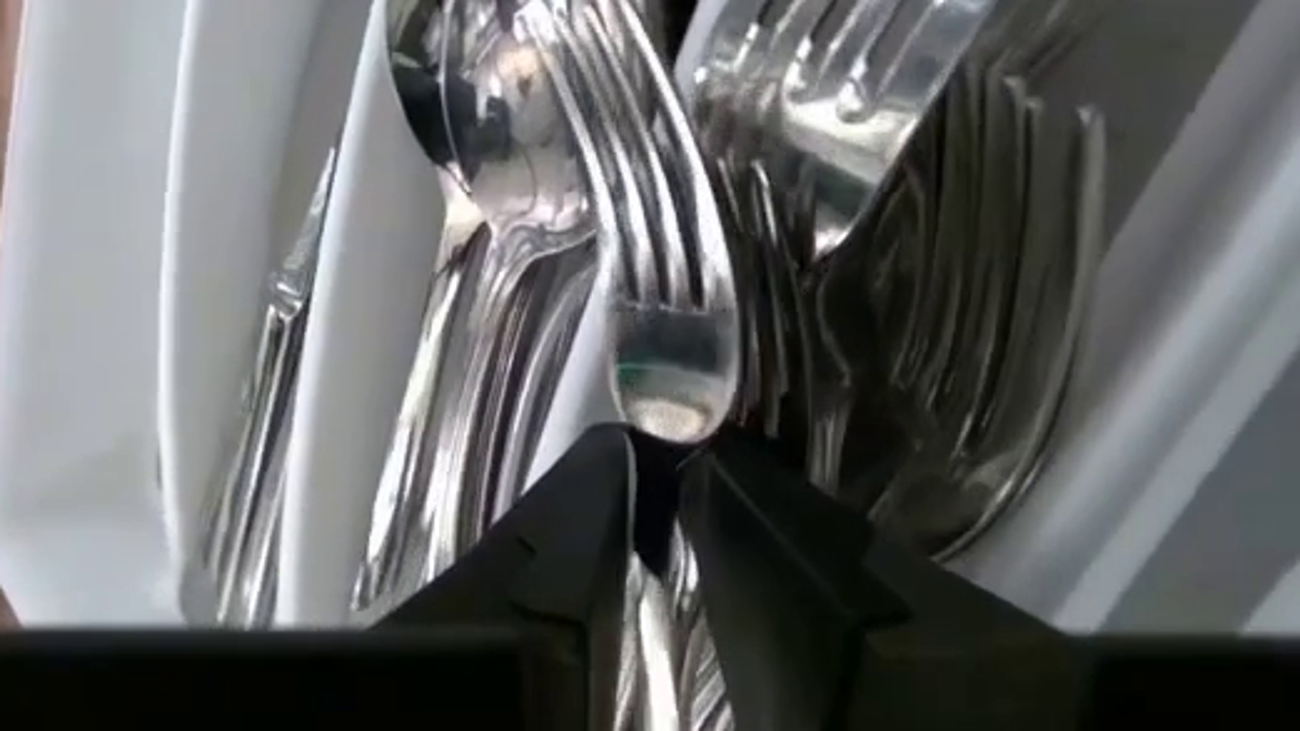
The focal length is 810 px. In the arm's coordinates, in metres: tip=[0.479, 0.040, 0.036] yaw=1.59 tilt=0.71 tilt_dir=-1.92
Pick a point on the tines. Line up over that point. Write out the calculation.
Tines: at (635, 198)
Going straight down, the gripper lands at: (673, 461)
Error right in the picture ≈ 0.000 m
Error up in the picture ≈ 0.035 m
Picture right, in the arm's axes = (cos(yaw), sin(yaw)) = (cos(1.59), sin(1.59)) = (-0.019, 1.000)
Picture up, in the arm's axes = (-sin(yaw), cos(yaw)) = (-1.000, -0.019)
Move = error right × picture right + error up × picture up = 0.000 × (-0.019, 1.000) + 0.035 × (-1.000, -0.019) = (-0.035, -0.001) m
Target = tip + move = (0.479, 0.040) + (-0.035, -0.001) = (0.444, 0.039) m
Length of the move = √((-0.035)² + (-0.001)²) = 0.035 m
Lined up before the move (within 0.02 m)? 0.035 ≥ 0.02, so no
